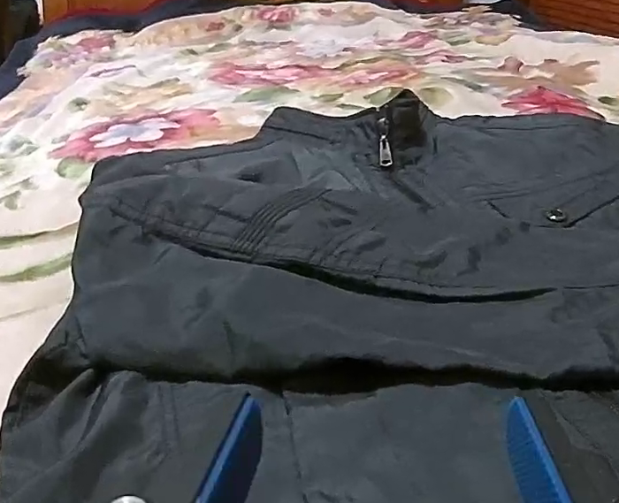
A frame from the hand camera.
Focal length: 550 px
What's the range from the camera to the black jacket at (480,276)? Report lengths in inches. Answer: 11.4
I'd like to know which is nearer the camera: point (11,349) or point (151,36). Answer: point (11,349)
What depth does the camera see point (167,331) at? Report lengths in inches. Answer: 10.1
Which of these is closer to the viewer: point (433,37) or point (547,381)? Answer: point (547,381)
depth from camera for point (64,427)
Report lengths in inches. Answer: 8.4
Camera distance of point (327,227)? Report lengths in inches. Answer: 12.9
